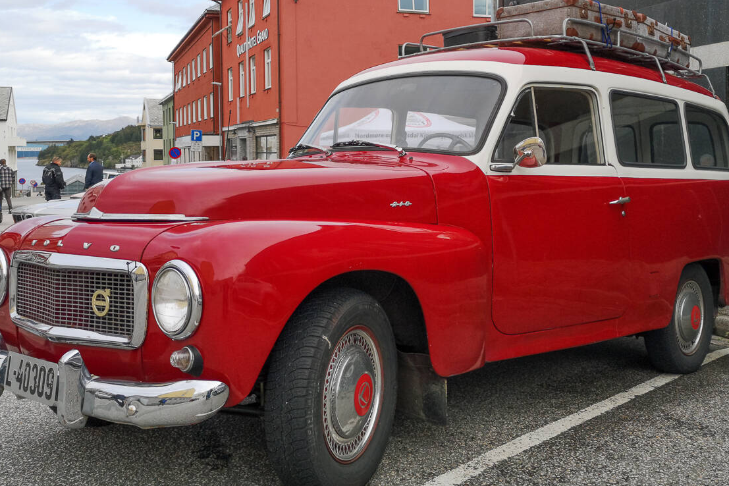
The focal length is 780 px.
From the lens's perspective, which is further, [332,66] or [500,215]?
[332,66]

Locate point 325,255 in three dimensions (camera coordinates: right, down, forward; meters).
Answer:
(-0.15, 0.05, 3.03)

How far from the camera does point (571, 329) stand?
4.36 m

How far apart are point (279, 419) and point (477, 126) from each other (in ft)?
6.33

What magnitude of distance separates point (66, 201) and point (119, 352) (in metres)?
7.84

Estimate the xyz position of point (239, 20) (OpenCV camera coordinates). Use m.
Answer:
(-6.10, -10.88, 37.96)

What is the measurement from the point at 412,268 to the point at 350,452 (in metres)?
0.82

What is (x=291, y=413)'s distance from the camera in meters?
2.90

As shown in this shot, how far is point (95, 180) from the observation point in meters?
18.1

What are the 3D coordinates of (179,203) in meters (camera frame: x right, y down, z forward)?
(-0.73, -0.16, 3.09)

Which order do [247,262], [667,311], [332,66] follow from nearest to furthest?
[247,262] → [667,311] → [332,66]

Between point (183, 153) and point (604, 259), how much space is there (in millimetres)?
56016

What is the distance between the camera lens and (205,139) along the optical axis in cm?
4018

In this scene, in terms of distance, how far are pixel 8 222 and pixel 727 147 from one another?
2140cm

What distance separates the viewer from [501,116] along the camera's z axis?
406cm

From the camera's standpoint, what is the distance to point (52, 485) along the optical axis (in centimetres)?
333

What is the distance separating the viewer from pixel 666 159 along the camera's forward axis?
5101mm

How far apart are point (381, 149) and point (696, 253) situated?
8.36 feet

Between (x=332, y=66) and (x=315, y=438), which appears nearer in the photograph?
(x=315, y=438)

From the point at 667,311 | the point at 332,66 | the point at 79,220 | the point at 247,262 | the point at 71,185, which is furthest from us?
the point at 71,185

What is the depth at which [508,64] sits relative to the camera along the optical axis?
4.22 metres

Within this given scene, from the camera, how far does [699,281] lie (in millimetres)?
5448
